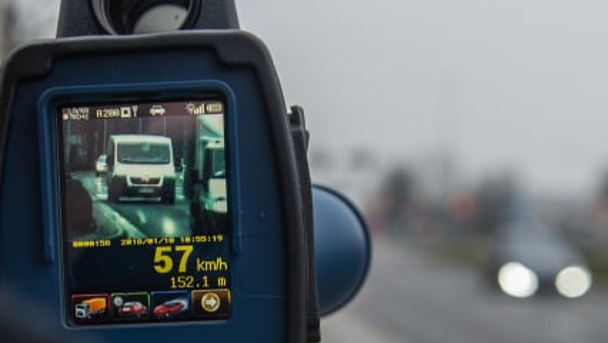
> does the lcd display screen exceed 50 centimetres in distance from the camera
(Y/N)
Y.
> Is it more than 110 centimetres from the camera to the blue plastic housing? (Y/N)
N.
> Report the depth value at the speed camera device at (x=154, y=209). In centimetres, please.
Estimated at 61.5 centimetres.
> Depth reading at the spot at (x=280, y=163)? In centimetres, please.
About 59.8 centimetres from the camera.
